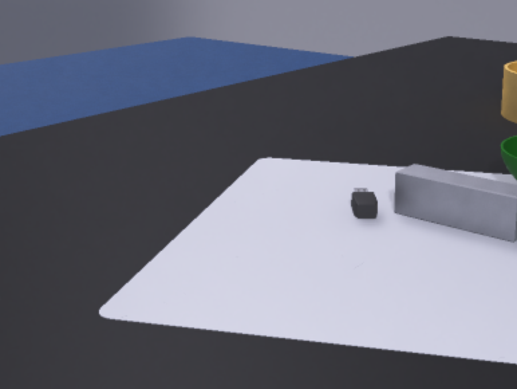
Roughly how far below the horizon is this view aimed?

18 deg.

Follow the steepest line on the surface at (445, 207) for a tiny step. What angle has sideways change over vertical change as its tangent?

0 deg.

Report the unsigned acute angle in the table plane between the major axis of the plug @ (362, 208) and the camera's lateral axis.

90 deg.

